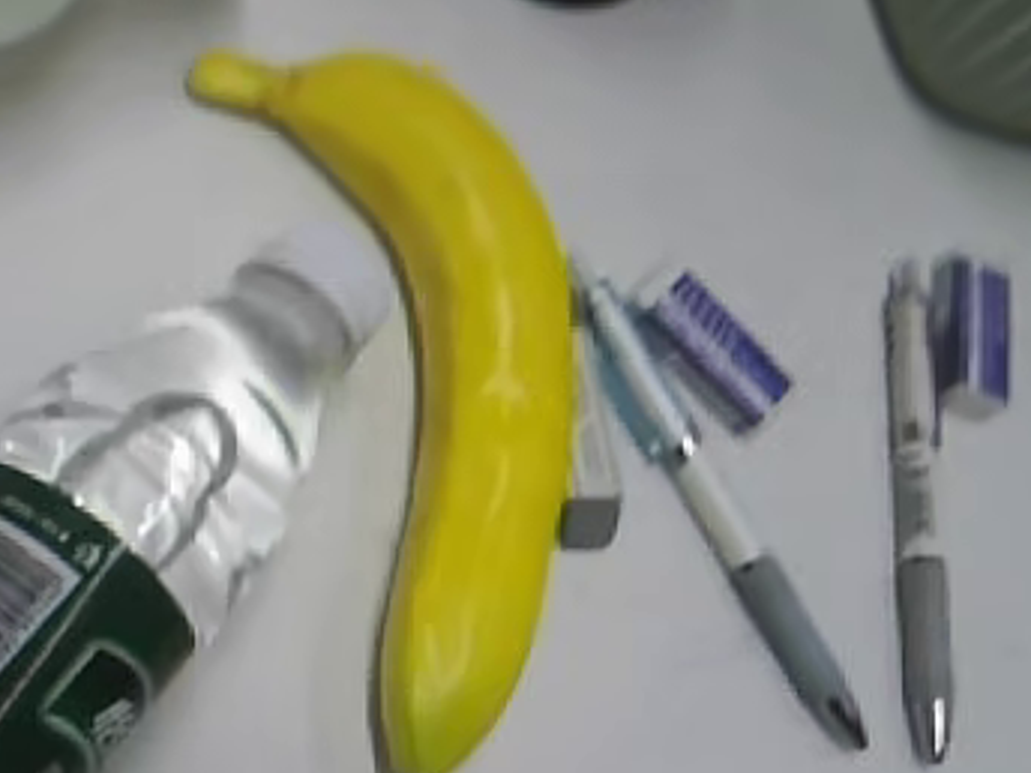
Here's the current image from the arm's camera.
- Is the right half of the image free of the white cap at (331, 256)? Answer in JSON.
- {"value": "yes"}
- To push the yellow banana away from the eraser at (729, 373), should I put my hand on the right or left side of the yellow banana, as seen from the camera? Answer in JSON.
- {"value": "right"}
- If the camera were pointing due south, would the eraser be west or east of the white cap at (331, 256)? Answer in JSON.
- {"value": "west"}
